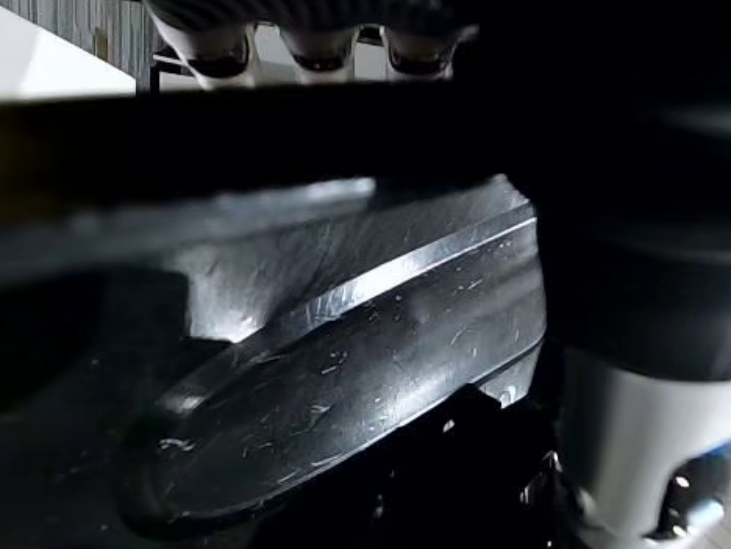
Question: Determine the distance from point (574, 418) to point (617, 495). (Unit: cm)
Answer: 1.7 cm

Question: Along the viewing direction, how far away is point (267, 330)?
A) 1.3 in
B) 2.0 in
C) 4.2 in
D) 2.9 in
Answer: C)

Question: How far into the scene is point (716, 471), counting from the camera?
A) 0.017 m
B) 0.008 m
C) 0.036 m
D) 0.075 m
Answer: D)

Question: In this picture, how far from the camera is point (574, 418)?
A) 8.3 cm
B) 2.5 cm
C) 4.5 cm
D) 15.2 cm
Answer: A)

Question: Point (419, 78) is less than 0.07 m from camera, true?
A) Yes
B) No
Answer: B)

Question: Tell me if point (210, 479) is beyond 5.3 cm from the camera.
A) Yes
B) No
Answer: A)

